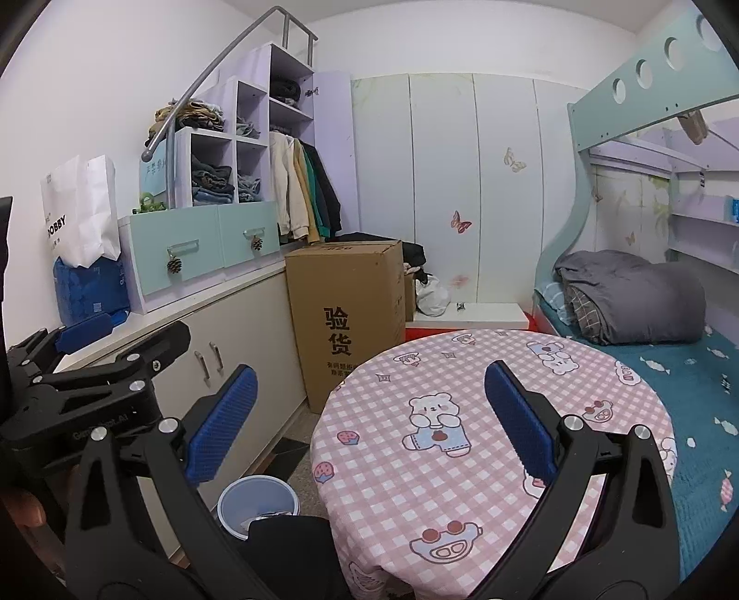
Looking at this photo, is pixel (442,85) or the pink checked tablecloth seen at (462,439) farther from where the picture was taken?
pixel (442,85)
what is distance of pixel (148,421) to the camera
[m] No need to be exact.
about 0.07 meters
what depth is pixel (560,262) at
[m] No need to be exact.
about 1.41 meters
Guess how far pixel (572,373) is from the lens. [m] No need to be exact.
about 0.40 meters
Tell me the distance from the viewpoint to pixel (293,291). [m] No need to be exact.
about 1.18 meters
What depth does the camera see pixel (526,259) at? [m] No need to be exact.
about 1.54 meters
So how far away from us is pixel (333,482) in this picture? [m] No need to be exact.
about 0.26 meters
How far would I have to move to get from pixel (560,262) to the pink checked tablecloth seen at (462,439) in a straight line? [m] No need to be exact.
about 1.52 meters
